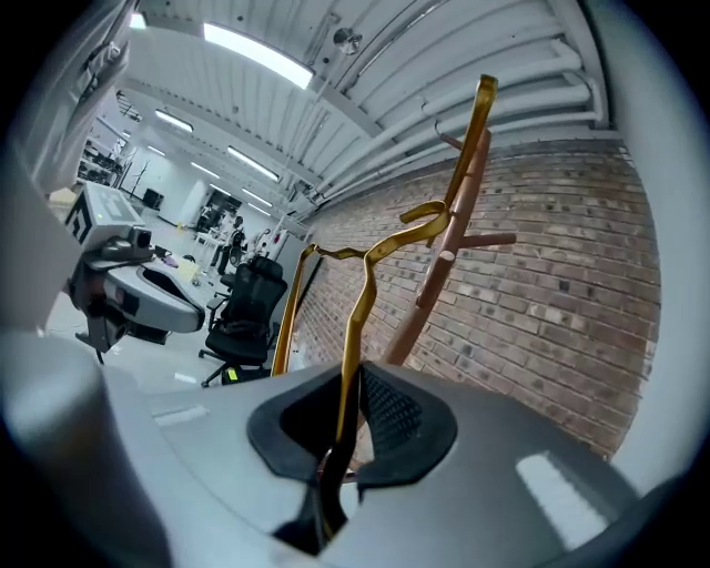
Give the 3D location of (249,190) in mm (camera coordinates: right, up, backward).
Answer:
(-3422, 2874, -4354)

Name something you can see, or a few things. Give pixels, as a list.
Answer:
- gold wire clothes hanger (353, 345)

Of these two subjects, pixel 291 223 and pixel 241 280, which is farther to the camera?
pixel 291 223

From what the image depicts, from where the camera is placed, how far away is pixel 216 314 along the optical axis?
49.64 inches

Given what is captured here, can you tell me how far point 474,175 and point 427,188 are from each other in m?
1.055

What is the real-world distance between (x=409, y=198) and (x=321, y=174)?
2.274 meters

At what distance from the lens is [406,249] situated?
103.9cm

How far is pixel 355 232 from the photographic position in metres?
1.700

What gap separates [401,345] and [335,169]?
292.6 cm

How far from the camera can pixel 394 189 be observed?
4.778ft

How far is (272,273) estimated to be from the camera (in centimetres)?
147.2

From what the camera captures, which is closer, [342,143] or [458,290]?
[458,290]

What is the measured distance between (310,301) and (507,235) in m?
1.906

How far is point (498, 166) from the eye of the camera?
68.1cm

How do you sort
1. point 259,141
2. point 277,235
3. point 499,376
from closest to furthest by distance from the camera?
1. point 499,376
2. point 277,235
3. point 259,141

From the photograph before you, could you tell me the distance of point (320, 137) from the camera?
1.782 meters

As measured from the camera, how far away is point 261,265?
1.419m

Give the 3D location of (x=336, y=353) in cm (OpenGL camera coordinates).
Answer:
(-15.6, -52.1, -116.2)
